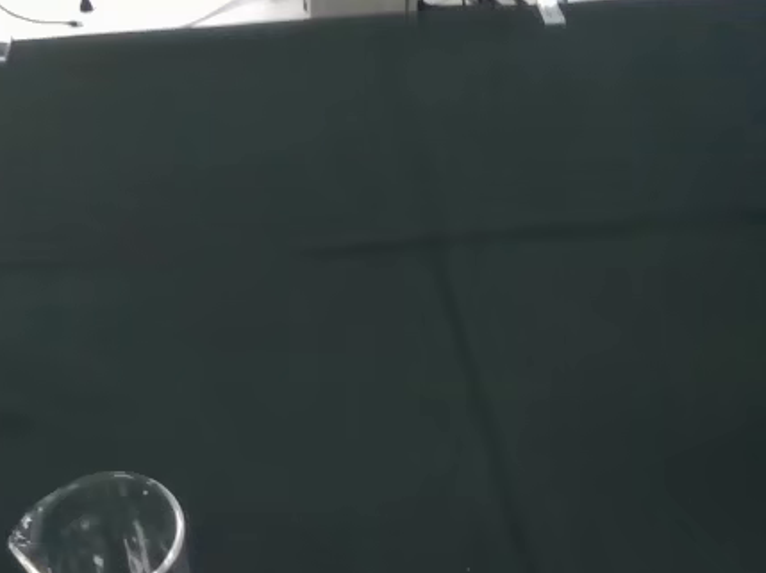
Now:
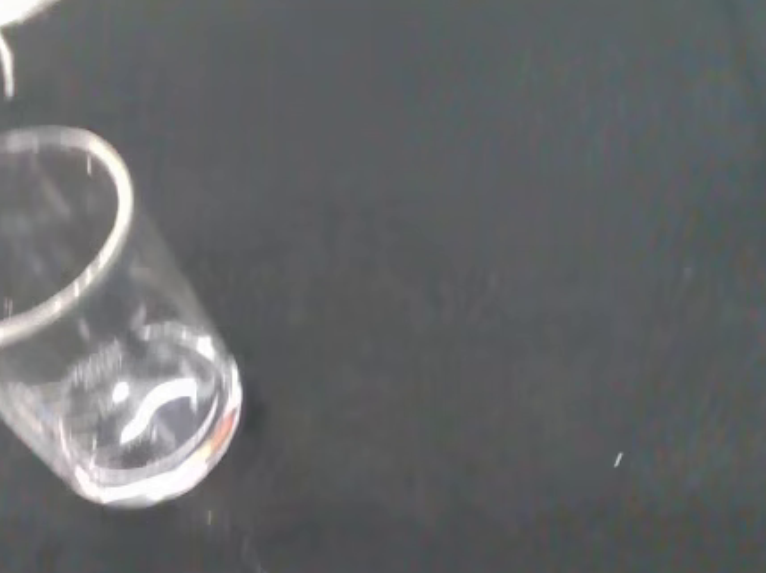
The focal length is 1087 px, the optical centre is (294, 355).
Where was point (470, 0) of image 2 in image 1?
[328, 382]
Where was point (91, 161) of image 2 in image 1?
[150, 491]
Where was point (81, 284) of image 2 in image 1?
[164, 569]
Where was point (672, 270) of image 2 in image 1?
[464, 569]
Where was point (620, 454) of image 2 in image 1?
out of view
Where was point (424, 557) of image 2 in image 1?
out of view
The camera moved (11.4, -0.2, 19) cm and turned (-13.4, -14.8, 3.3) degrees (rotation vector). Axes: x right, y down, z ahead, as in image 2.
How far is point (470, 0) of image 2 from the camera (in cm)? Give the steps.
Same point in image 1: (328, 382)
Lens distortion: small
With the camera's turn undone = (328, 382) rotated by (13.4, 14.8, -3.3) degrees = (617, 108)
Parallax in x = 617 - 470 = 147 px
Pixels from centre = 617 - 294 = 323 px
Depth = (focal length · move right - pixels from centre · move ahead) / parallax = (1087 · 11.4 - 323 · 19) / 147 = (12391.8 - 6137) / 147 = 6254.8 / 147 = 42.5 cm
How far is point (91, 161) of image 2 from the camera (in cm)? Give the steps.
Same point in image 1: (150, 491)
Lens distortion: small
With the camera's turn undone = (150, 491) rotated by (13.4, 14.8, -3.3) degrees = (434, 234)
Parallax in x = 434 - 91 = 343 px
Pixels from centre = 434 - 294 = 140 px
Depth = (focal length · move right - pixels from centre · move ahead) / parallax = (1087 · 11.4 - 140 · 19) / 343 = (12391.8 - 2660) / 343 = 9731.8 / 343 = 28.4 cm
